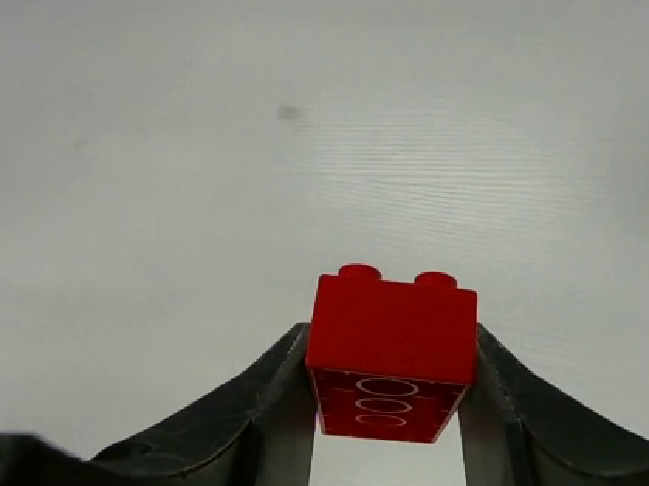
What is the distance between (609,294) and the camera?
29.7 cm

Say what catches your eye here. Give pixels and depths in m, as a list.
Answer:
- red lego (392,344): 0.117 m

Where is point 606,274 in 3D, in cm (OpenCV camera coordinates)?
(14.4, 1.6, 29.9)

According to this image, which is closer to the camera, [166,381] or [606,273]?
[606,273]

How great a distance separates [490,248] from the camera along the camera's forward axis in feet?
1.09

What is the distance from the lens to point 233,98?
43.9 cm

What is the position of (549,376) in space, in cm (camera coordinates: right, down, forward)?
(11.7, 7.0, 30.6)

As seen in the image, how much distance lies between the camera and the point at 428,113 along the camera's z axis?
1.189ft

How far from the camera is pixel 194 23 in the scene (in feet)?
1.54

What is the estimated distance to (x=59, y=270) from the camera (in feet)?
1.64

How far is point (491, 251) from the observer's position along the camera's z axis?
331 mm

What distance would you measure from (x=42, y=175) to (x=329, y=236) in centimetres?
28.1

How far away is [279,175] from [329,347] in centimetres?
30.1

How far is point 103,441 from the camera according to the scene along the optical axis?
0.45 meters

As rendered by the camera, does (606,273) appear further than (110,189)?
No

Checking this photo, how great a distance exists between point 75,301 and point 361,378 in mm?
419

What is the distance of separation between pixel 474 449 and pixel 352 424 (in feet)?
0.16
